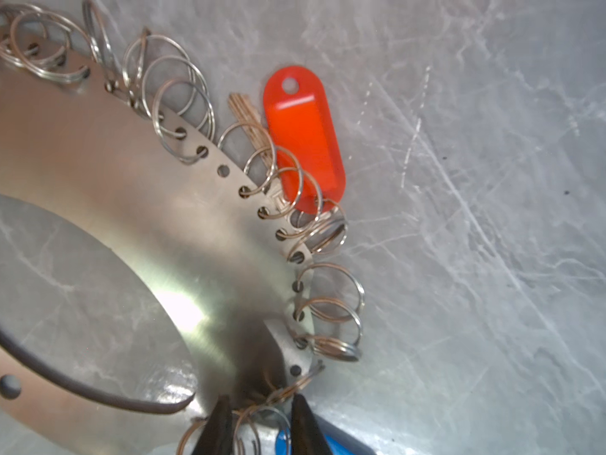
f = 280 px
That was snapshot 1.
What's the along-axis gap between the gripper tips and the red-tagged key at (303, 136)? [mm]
Depth-wise, along the approach, the red-tagged key at (303, 136) lies in front of the fingers by 44 millimeters.

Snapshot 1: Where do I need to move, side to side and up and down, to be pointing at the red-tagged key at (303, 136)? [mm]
To line the gripper up with the red-tagged key at (303, 136), it should move 16 millimeters to the right and 76 millimeters up.

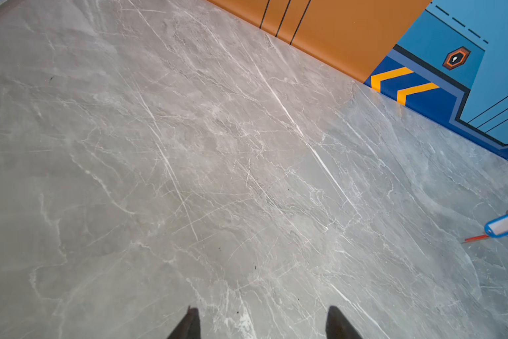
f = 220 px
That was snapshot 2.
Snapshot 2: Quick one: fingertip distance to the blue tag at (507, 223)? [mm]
Straight-line range from the fingertips to the blue tag at (507, 223): 381 millimeters.

